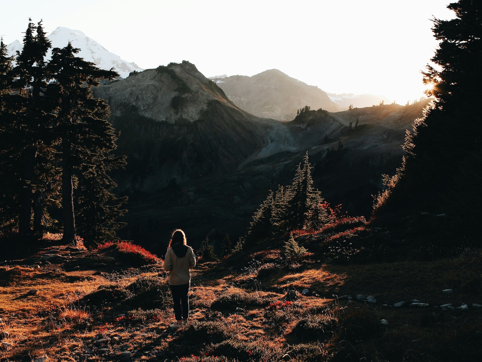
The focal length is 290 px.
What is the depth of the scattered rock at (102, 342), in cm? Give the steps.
Edge pixels: (93, 343), (110, 340)
Real size ≈ 36.8 cm
Apparent size = √((110 − 93)² + (343 − 340)²) = 17 px
Depth = focal length × real size ÷ apparent size = 290 × 36.8 ÷ 17 = 627.8 cm
